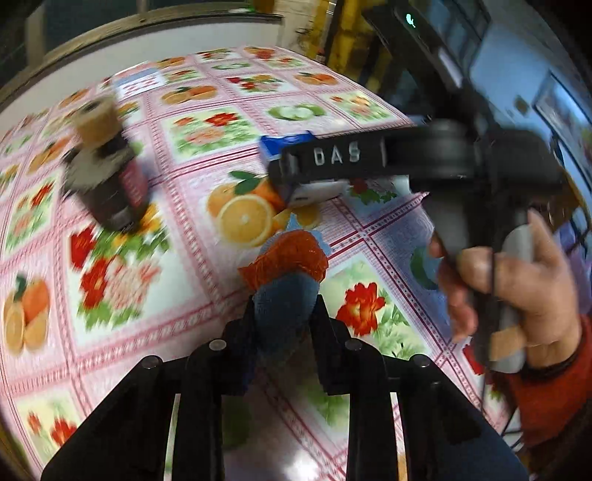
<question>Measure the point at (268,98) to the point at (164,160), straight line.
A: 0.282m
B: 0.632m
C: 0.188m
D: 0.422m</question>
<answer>C</answer>
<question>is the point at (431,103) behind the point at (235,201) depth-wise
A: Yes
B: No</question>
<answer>B</answer>
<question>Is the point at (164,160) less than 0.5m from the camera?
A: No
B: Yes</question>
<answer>B</answer>
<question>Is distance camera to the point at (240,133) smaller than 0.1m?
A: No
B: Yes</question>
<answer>A</answer>
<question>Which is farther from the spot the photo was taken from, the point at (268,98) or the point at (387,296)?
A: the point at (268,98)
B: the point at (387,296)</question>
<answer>A</answer>
